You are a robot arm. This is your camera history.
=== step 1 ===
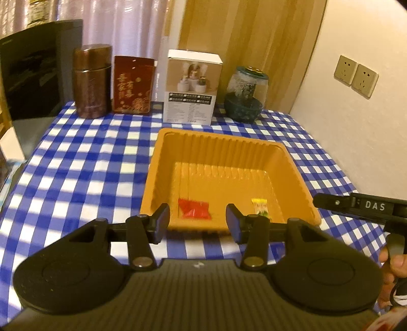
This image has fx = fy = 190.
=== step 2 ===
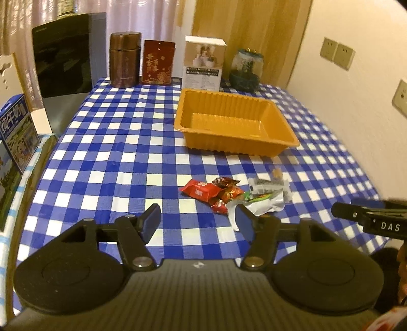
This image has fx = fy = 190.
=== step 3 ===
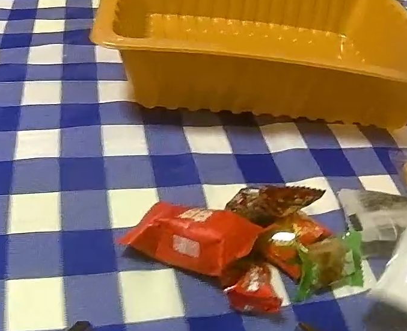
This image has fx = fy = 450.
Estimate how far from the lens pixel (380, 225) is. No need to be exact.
The camera is separated from pixel (380, 225) by 23 cm.

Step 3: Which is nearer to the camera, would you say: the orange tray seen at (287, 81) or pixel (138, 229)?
Of the orange tray seen at (287, 81) and pixel (138, 229), the one in front from the camera's view is pixel (138, 229).

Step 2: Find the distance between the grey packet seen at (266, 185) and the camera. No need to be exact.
The grey packet seen at (266, 185) appears at a camera distance of 33 cm.

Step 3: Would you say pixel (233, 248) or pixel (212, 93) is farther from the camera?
Comparing how far pixel (233, 248) and pixel (212, 93) are from the camera, the farther is pixel (212, 93).

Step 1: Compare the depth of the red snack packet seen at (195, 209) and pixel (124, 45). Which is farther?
Depth comparison of the red snack packet seen at (195, 209) and pixel (124, 45): the farther is pixel (124, 45).

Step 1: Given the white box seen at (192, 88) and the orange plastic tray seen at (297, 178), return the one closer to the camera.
Between the white box seen at (192, 88) and the orange plastic tray seen at (297, 178), the lens is nearest to the orange plastic tray.

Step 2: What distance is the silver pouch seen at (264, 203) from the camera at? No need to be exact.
Relative to the camera, the silver pouch seen at (264, 203) sits at a depth of 30 cm.

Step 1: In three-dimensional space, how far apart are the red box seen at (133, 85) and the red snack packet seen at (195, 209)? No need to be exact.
Going straight from the red box seen at (133, 85) to the red snack packet seen at (195, 209) covers 35 cm.

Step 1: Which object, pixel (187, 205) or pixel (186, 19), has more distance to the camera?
Seen from the camera, of pixel (187, 205) and pixel (186, 19) the further one is pixel (186, 19).

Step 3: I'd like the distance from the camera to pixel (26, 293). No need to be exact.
The camera sees pixel (26, 293) at a depth of 19 cm.

